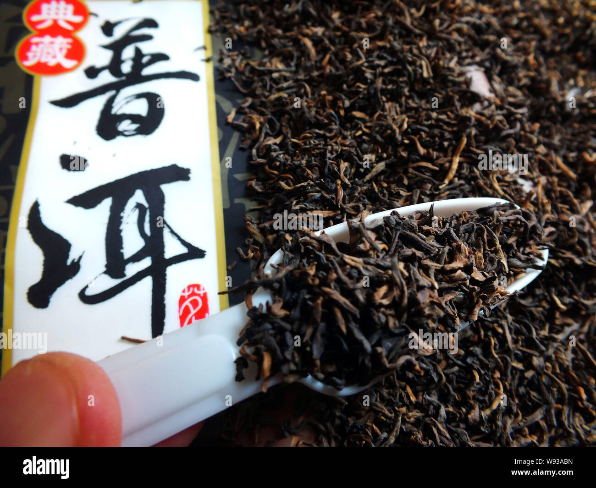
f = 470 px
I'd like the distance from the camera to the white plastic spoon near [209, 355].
It's 7.9 centimetres away.
